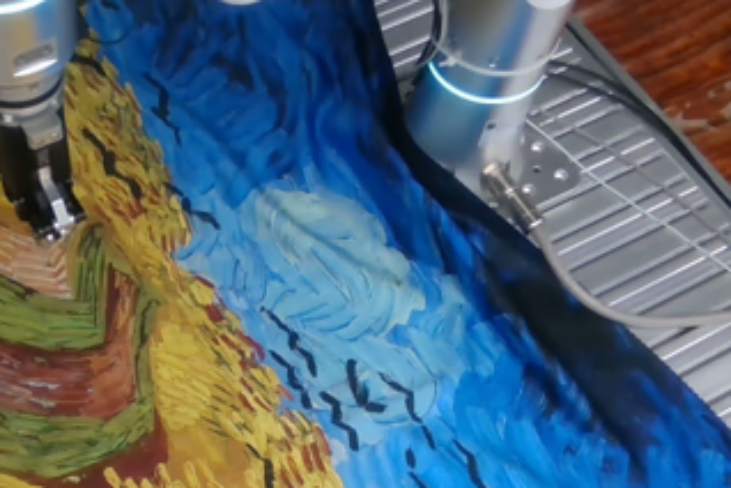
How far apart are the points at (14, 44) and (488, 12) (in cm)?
49.0
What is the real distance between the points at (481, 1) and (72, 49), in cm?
43.1
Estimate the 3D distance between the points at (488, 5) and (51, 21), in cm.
46.3
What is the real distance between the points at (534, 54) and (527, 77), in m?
0.03
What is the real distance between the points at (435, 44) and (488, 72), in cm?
6.5
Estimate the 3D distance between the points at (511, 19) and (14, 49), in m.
0.50
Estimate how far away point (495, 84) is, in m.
1.06
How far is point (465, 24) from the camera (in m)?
1.01
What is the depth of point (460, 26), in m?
1.02
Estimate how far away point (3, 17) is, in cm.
68.7
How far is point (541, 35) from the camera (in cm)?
100.7
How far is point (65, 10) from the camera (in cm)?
72.2
